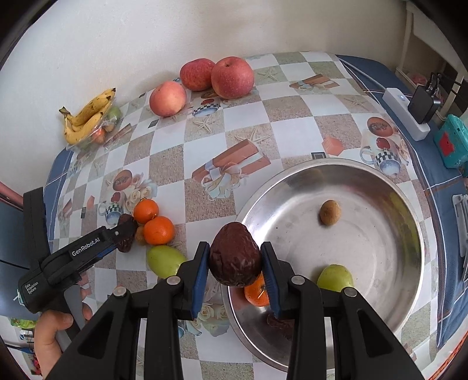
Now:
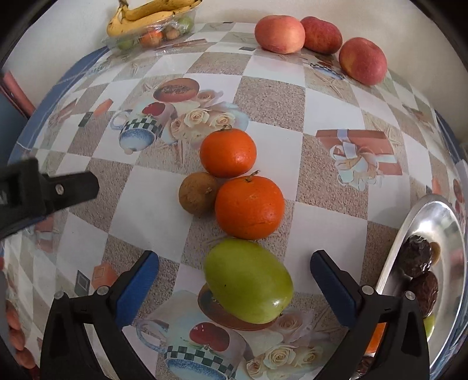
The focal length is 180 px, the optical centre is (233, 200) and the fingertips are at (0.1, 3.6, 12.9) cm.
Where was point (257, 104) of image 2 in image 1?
[159, 172]
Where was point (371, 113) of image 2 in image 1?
[235, 129]
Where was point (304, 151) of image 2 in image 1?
[186, 191]
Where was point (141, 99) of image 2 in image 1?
[108, 192]
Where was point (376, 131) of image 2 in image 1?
[239, 143]
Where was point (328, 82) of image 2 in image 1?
[202, 124]
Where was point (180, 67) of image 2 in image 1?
[120, 161]
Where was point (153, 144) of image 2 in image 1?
[121, 218]
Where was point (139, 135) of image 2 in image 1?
[114, 215]
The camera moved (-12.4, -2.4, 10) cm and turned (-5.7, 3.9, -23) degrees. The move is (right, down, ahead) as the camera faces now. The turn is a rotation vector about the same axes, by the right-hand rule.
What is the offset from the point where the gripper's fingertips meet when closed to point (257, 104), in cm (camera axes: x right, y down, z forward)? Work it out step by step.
In image 1: (159, 172)
Lens distortion: too large to triangulate
Estimated depth ≈ 15.0 cm
Right of the camera ≈ 2.3 cm
Down from the camera ≈ -9.0 cm
From the fingertips = (right, down, depth) - fingertips = (2.3, -9.0, 15.0) - (0.1, 3.6, 12.9) = (2.2, -12.6, 2.1) cm
Between the fingers? no
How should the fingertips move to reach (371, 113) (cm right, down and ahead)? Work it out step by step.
In image 1: (235, 129)
Lens distortion: too large to triangulate
Estimated depth ≈ 14.3 cm
Right of the camera ≈ 16.0 cm
Down from the camera ≈ -10.1 cm
From the fingertips = (right, down, depth) - fingertips = (16.0, -10.1, 14.3) - (0.1, 3.6, 12.9) = (15.9, -13.7, 1.4) cm
Between the fingers? no
